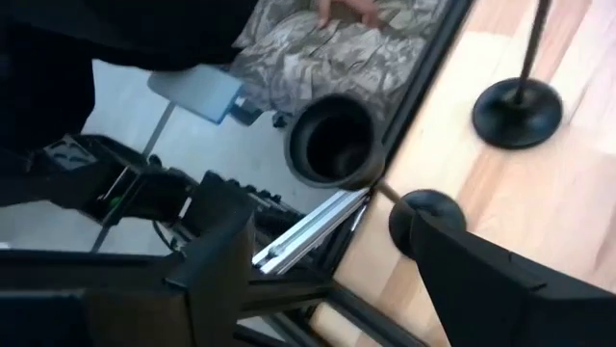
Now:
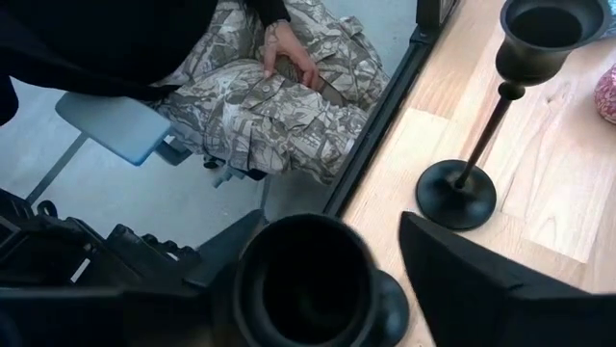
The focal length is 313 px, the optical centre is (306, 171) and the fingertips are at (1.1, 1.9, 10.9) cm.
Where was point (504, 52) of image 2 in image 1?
out of view
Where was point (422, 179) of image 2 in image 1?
[478, 102]
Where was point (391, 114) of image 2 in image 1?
[445, 43]
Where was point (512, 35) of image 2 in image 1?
out of view
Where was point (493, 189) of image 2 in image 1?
[557, 101]
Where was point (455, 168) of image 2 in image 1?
[514, 85]
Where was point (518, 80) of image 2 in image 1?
out of view
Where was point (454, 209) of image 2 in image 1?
[513, 127]
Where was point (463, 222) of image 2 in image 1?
[523, 139]
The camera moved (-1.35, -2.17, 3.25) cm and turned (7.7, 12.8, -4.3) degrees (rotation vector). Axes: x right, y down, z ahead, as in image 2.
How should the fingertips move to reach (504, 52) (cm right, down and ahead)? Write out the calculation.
In image 1: out of view, so can't triangulate
Depth by eye ≈ 12.5 cm
Right of the camera = (x - centre x) · depth / focal length = (504 - 306) · 12.5 / 313 = 7.9 cm
Down from the camera = (y - centre y) · depth / focal length = (52 - 171) · 12.5 / 313 = -4.8 cm
Offset = (right, down, depth) - fingertips = (7.9, -4.8, 12.5) - (1.1, 1.9, 10.9) = (6.8, -6.7, 1.6) cm
Between the fingers? no
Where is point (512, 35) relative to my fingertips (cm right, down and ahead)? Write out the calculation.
In image 1: out of view, so can't triangulate
Depth by eye ≈ 11.2 cm
Right of the camera = (x - centre x) · depth / focal length = (512 - 306) · 11.2 / 313 = 7.4 cm
Down from the camera = (y - centre y) · depth / focal length = (35 - 171) · 11.2 / 313 = -4.9 cm
Offset = (right, down, depth) - fingertips = (7.4, -4.9, 11.2) - (1.1, 1.9, 10.9) = (6.3, -6.8, 0.3) cm
Between the fingers? no
